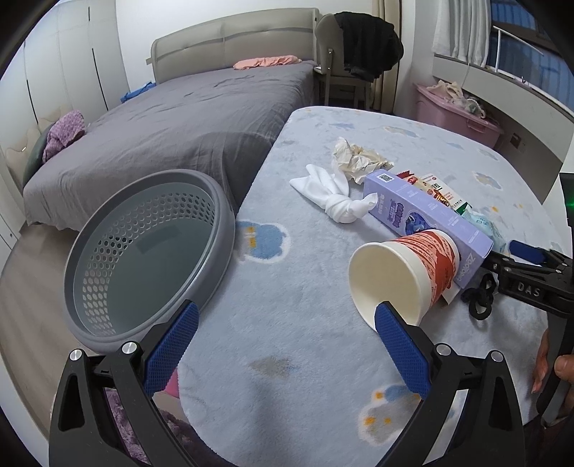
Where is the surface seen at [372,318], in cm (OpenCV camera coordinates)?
(6.8, 6.2, 15.9)

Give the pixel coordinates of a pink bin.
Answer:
[459,115]

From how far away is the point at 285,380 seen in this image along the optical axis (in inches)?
5.37

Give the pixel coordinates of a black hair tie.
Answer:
(480,295)

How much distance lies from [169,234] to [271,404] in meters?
0.34

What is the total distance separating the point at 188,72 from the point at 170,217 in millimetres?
2390

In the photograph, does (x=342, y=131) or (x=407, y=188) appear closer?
(x=407, y=188)

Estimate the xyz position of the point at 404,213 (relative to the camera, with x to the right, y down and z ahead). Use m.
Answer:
(0.115, -0.027, 0.194)

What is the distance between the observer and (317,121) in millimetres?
435

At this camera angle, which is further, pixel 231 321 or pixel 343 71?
pixel 343 71

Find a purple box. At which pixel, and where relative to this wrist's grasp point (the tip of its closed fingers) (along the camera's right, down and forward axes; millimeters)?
[427,219], offset (126, -54, 39)

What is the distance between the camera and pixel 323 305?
17.5cm

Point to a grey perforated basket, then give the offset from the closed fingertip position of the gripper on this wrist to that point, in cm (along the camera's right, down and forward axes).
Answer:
(143, 255), offset (-26.7, -0.8, 21.5)

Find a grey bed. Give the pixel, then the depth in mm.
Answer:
(179,122), 410 mm

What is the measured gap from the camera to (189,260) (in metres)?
0.41

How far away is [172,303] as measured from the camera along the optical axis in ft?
0.51

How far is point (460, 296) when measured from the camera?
16.5 centimetres

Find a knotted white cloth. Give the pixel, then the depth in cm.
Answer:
(333, 198), 22.5 cm

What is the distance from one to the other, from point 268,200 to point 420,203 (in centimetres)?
17.1

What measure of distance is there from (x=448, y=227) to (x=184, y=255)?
0.42m

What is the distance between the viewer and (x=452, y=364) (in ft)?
0.17

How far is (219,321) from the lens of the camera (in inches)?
6.62

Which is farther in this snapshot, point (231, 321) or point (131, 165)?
point (131, 165)
